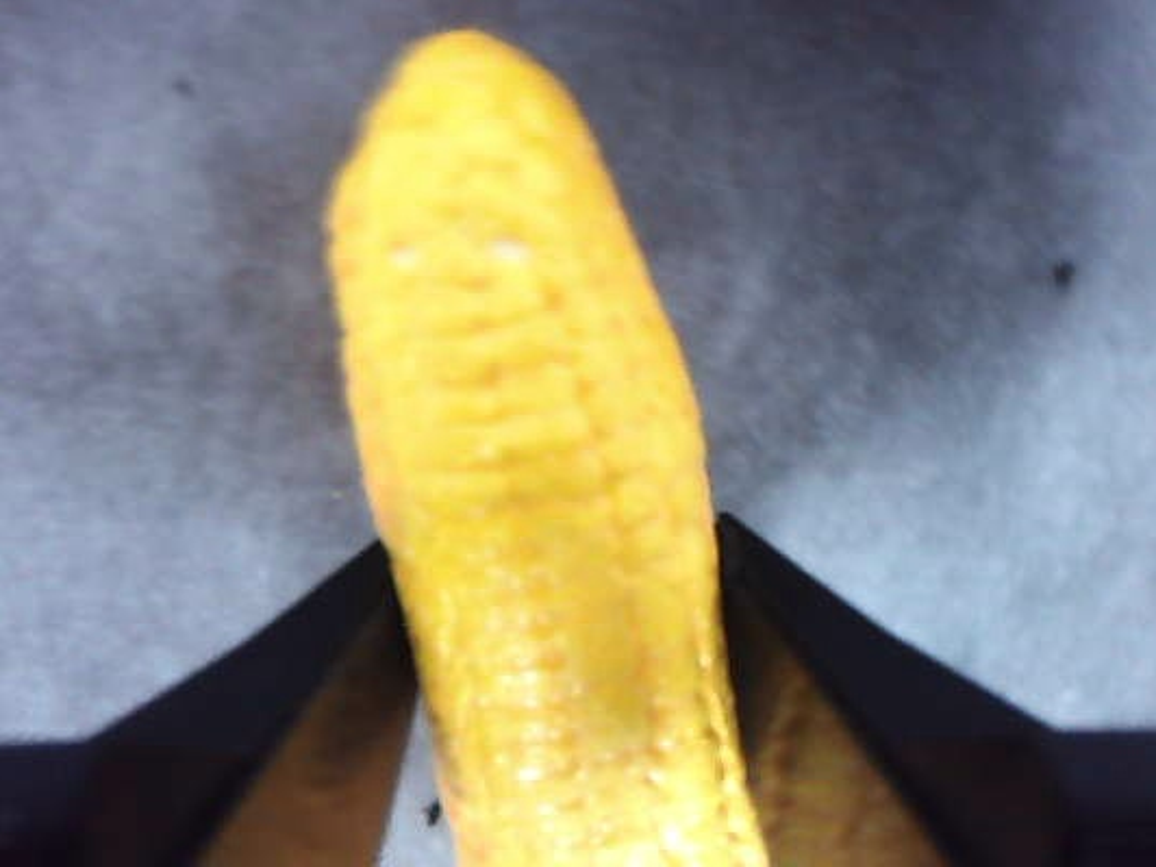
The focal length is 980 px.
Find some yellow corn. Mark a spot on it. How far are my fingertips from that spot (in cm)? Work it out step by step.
Where the fingertips would meet: pixel (570, 547), depth ~ 13.3 cm
Yellow corn: pixel (522, 394), depth ~ 10.2 cm
Ahead = object depth - fingertip depth = 10.2 - 13.3 = -3.1 cm
Right of the fingertips ~ -0.5 cm
Down from the fingertips ~ -2.2 cm
Straight-line distance = sqrt(ahead**2 + right**2 + down**2) = sqrt((-3.1)**2 + (-0.5)**2 + (-2.2)**2) = 3.8 cm
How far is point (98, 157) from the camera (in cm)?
12.6
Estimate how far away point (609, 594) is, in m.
0.104
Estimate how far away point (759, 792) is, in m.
0.109
